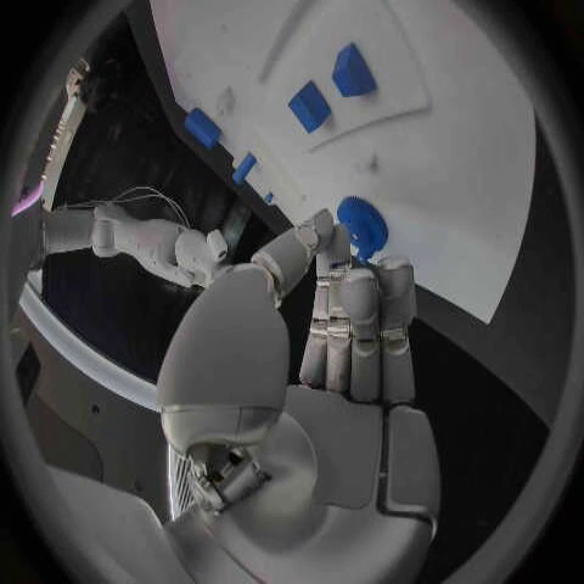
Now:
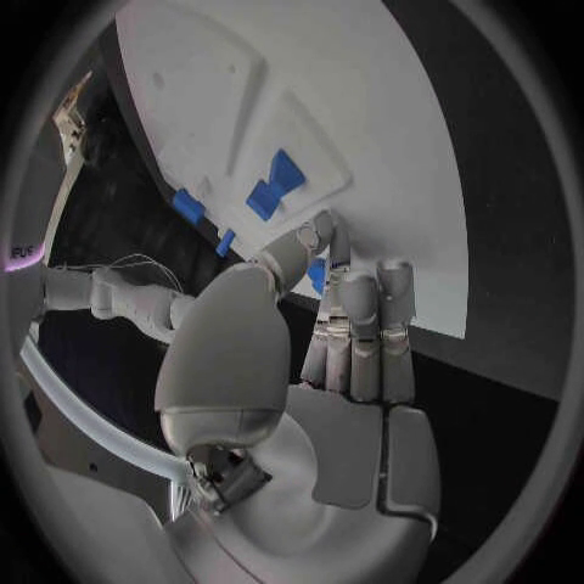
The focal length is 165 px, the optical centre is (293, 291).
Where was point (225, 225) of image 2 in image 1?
[245, 149]
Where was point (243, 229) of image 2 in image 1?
[267, 152]
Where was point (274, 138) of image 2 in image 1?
[343, 29]
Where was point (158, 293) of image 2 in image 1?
[163, 229]
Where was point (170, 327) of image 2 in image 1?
[175, 264]
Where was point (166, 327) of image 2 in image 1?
[170, 263]
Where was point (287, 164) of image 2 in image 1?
[357, 63]
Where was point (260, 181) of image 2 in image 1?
[309, 84]
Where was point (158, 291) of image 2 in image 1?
[163, 226]
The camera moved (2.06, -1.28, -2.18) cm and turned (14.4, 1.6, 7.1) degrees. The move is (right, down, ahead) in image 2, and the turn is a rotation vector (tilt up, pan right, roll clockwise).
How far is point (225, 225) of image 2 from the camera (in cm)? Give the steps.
Same point in image 1: (245, 149)
Lens distortion: too large to triangulate
Depth by eye: about 24.8 cm
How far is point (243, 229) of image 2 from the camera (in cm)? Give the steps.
Same point in image 1: (267, 152)
Lens distortion: too large to triangulate
Depth by eye: about 22.8 cm
